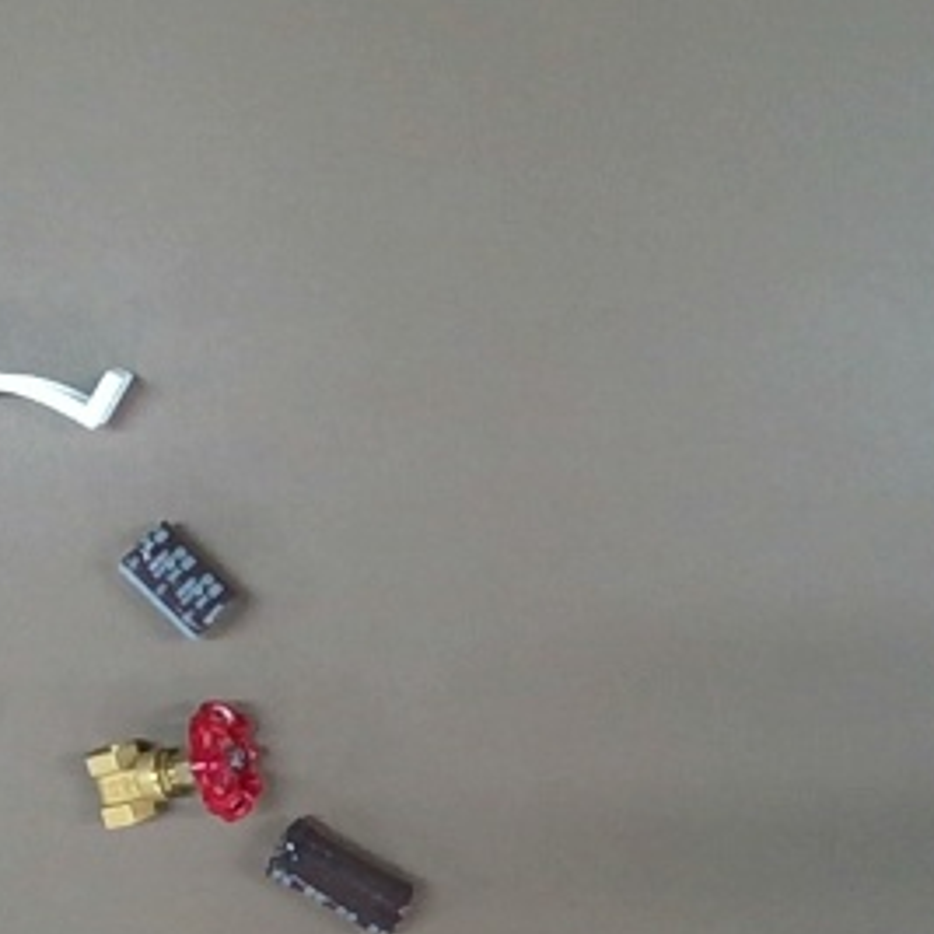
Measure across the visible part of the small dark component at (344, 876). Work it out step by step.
Actual size ≈ 6.1 cm
Opposite edges: (282, 843), (405, 910)
Apparent size = √((405 − 282)² + (910 − 843)²) = 140 px
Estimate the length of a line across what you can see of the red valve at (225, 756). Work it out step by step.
Actual size ≈ 4.9 cm
Opposite edges: (225, 704), (225, 820)
Apparent size = 820 − 704 = 116 px
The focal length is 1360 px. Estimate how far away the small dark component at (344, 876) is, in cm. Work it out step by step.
Depth = focal length × actual size ÷ apparent size = 1360 × 6.1 ÷ 140 = 59.3 cm
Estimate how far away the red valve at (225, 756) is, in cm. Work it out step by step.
Depth = focal length × actual size ÷ apparent size = 1360 × 4.9 ÷ 116 = 57.4 cm
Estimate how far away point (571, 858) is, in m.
0.614
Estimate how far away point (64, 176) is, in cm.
58.5
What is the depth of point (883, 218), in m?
0.574
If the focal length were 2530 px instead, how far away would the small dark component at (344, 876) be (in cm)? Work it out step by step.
Depth = focal length × actual size ÷ apparent size = 2530 × 6.1 ÷ 140 = 110.2 cm
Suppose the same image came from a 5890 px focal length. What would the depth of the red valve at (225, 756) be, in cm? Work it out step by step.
Depth = focal length × actual size ÷ apparent size = 5890 × 4.9 ÷ 116 = 248.8 cm
